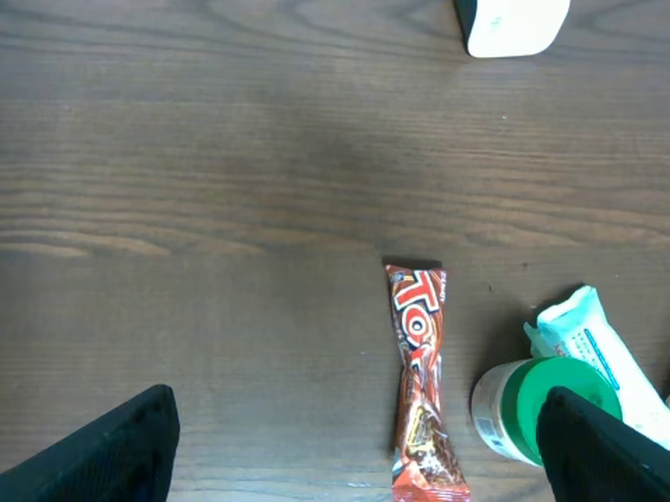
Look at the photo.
- lateral correction for the crinkly packet at (427, 476): 0.047 m right
- the crinkly packet at (427, 476) observed depth: 0.292 m
- the crinkly packet at (427, 476) up/down offset (gripper frame): 0.187 m down
